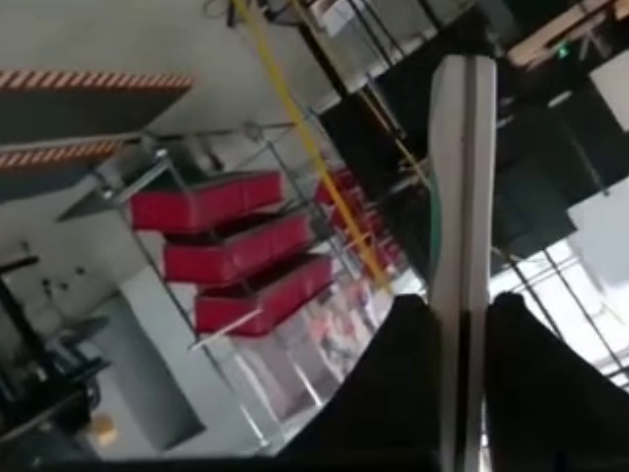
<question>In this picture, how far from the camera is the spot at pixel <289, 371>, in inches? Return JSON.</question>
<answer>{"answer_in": 136.0}</answer>
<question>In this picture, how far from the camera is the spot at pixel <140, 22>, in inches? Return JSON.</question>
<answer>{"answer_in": 87.2}</answer>
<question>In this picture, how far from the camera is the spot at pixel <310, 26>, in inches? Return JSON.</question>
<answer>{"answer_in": 104.6}</answer>
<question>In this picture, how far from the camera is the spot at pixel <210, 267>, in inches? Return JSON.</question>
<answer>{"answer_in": 131.4}</answer>
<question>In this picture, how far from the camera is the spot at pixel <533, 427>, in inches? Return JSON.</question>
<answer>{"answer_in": 2.5}</answer>
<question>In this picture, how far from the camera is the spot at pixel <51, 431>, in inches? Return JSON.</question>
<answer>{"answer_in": 138.1}</answer>
